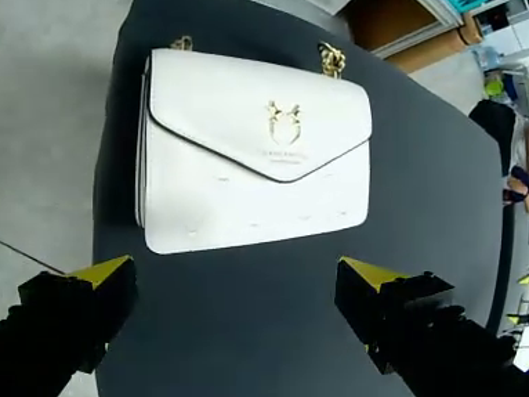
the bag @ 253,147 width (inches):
5
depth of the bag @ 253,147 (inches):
8
